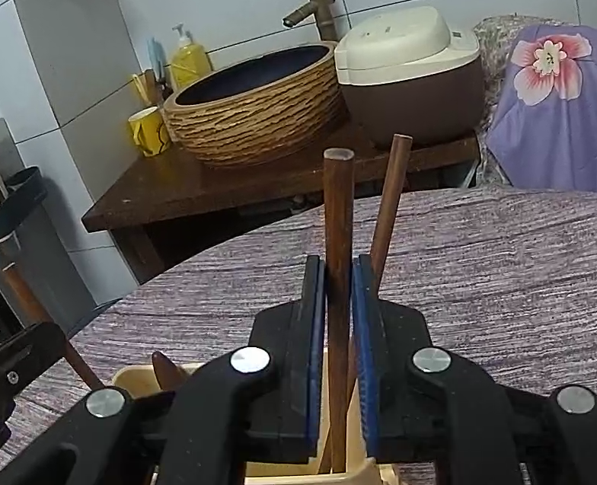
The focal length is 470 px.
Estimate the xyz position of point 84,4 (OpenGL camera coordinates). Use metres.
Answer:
(-0.552, 0.561, -0.972)

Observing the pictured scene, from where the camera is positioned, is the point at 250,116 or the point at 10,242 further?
the point at 10,242

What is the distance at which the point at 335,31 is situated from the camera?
3.340 feet

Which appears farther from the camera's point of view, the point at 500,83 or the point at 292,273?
the point at 500,83

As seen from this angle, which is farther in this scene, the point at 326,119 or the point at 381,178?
the point at 326,119

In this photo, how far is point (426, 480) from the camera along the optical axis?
0.972 feet

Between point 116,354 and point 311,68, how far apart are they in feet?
1.865

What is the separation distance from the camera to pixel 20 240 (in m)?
0.936

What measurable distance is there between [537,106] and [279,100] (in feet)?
1.421

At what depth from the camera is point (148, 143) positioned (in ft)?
3.690

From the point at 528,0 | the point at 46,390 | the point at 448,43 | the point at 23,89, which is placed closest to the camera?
the point at 46,390

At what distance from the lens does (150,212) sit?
89.1 cm

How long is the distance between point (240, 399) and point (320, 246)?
507 mm

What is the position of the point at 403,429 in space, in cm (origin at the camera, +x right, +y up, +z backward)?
(1.7, -3.2, -7.2)

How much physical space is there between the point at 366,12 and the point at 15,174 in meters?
0.933

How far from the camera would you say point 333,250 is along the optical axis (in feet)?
0.404

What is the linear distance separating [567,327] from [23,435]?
56.0 cm

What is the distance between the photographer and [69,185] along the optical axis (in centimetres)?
97.6

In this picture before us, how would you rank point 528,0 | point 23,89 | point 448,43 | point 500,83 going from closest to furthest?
point 448,43, point 500,83, point 23,89, point 528,0

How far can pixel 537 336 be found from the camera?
1.173ft

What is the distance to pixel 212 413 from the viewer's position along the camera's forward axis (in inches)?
2.84

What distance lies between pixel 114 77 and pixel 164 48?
0.171 m

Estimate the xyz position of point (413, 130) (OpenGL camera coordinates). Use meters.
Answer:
(0.180, 0.173, -0.702)
